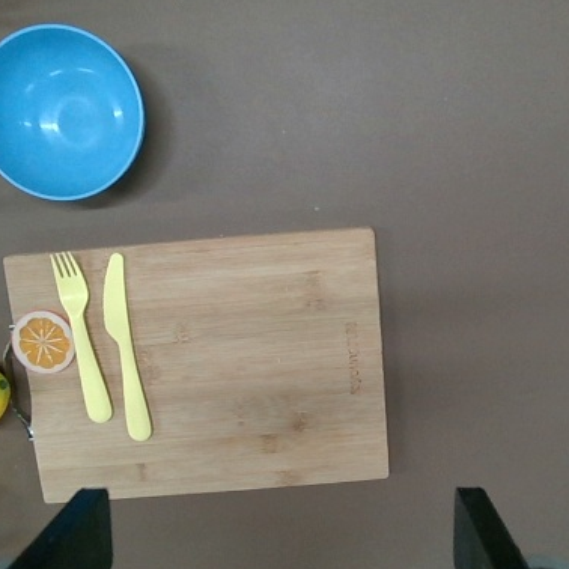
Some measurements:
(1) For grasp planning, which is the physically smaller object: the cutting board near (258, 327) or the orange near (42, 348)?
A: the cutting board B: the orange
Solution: B: the orange
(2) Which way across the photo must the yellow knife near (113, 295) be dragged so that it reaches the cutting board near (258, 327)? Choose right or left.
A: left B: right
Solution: B: right
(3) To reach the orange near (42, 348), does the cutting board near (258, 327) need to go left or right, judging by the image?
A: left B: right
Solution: A: left
